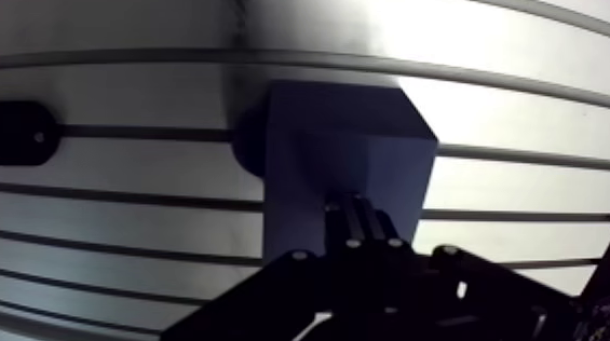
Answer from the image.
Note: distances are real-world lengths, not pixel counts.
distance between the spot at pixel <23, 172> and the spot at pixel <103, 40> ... 0.127 meters
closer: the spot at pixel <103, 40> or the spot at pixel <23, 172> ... the spot at pixel <103, 40>
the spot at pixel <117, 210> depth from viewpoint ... 0.272 meters
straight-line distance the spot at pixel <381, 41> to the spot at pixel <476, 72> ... 0.066 meters
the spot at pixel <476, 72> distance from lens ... 0.234 meters
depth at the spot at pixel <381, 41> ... 0.218 meters
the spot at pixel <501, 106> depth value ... 0.239 meters
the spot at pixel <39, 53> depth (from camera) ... 0.218 meters
